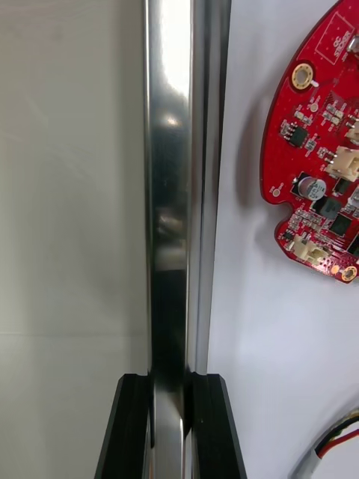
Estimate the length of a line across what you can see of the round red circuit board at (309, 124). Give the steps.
True size ≈ 7.5 cm
Edge pixels: (309, 33), (309, 267)
Size in pixels = 267 - 33 = 234 px
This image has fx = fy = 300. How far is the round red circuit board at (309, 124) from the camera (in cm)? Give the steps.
Depth = focal length × true size / size in pixels = 300 × 7.5 / 234 = 9.6 cm
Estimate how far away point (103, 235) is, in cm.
11.2
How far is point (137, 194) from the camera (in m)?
0.107
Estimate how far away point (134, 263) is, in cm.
11.6
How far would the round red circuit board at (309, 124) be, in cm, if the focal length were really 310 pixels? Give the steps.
Depth = focal length × true size / size in pixels = 310 × 7.5 / 234 = 9.9 cm
